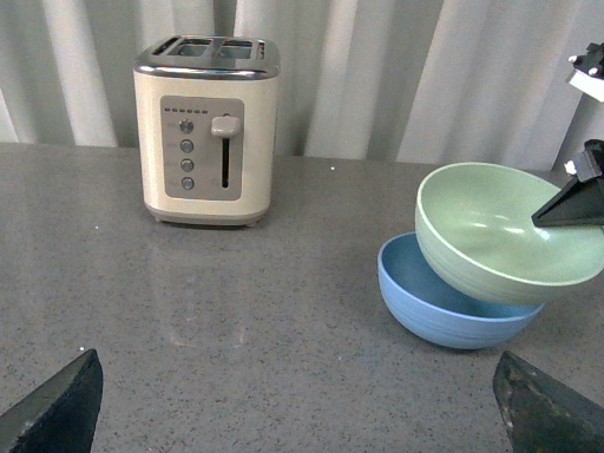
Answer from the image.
How far is the green bowl at <479, 238> from where the fingertips are (inches)? Format: JSON

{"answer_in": 15.3}

How far is the blue bowl at <429, 308> from where the fingertips are (inches)? Format: JSON

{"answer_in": 10.9}

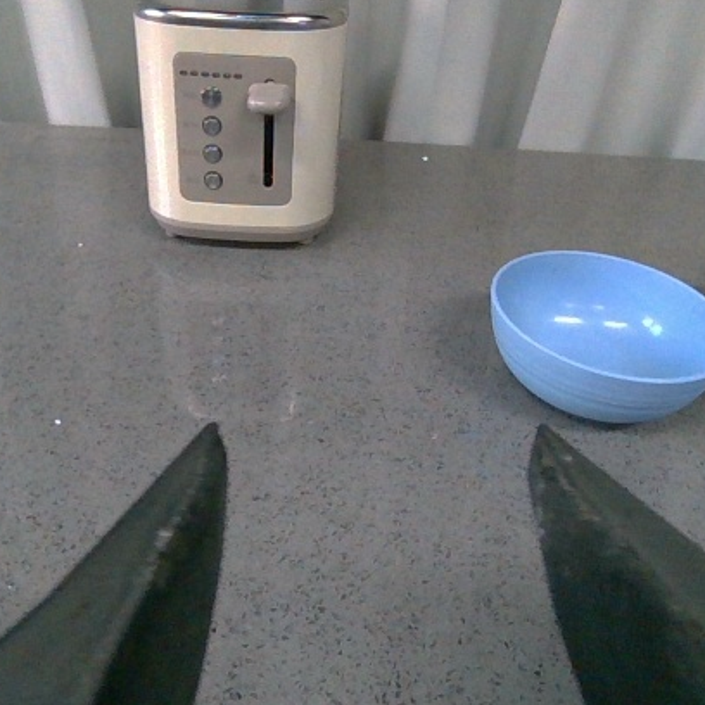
How far is the blue bowl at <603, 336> from where the fingertips are (inches)? Format: JSON

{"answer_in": 15.3}

